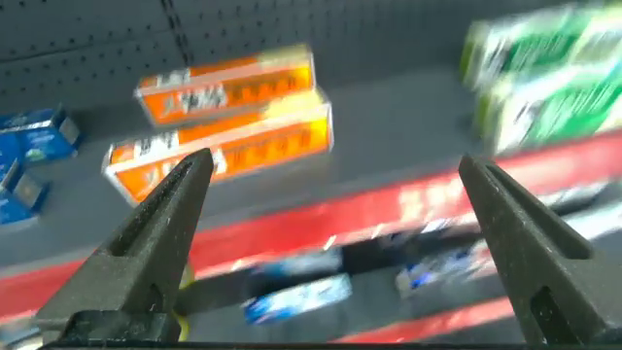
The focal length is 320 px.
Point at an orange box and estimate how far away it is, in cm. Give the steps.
Location: (258, 139)
Edge pixels: (108, 178), (331, 116)
Span in the image = sqrt((331 - 108)**2 + (178 - 116)**2) = 231 px
True span ~ 19.9 cm
Distance = focal length * true span / span in the image = 320 * 19.9 / 231 = 27.6 cm
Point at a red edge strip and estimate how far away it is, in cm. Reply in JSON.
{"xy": [351, 219], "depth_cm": 28.6}
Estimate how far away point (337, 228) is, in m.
0.289
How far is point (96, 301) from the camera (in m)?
0.066
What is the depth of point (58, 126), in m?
0.336
